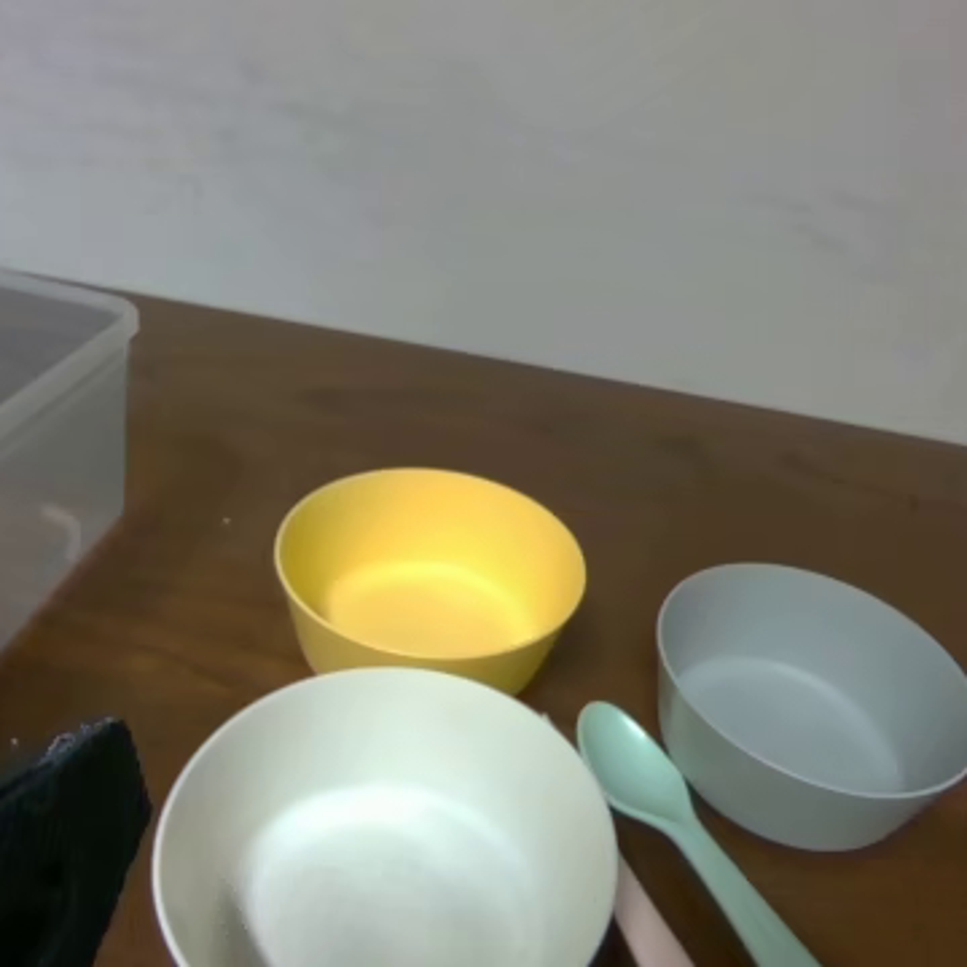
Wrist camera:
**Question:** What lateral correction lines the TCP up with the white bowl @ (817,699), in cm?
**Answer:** Seen from the wrist camera, the white bowl @ (817,699) is offset from the fingertips by 11.5 centimeters right.

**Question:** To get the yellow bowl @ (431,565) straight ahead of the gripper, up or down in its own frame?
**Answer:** In the gripper's frame, the vertical direction toward the yellow bowl @ (431,565) is down.

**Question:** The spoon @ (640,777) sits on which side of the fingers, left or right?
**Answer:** In the photo, the spoon @ (640,777) is found to the right of the gripper.

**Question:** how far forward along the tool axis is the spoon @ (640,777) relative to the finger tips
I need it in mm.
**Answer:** In the pointing direction, the distance still to close between the jaws and the spoon @ (640,777) is 170 millimeters.

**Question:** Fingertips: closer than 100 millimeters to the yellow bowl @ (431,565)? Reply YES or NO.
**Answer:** NO

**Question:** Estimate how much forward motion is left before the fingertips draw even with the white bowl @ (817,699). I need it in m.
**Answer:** Looking down the gripper's axis, the fingertips are behind the white bowl @ (817,699) by 0.228 meters.

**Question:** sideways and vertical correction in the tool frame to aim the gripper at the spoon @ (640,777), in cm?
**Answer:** The sideways and vertical offset from the gripper's axis to the spoon @ (640,777) is 3.3 centimeters right and 15.7 centimeters down.

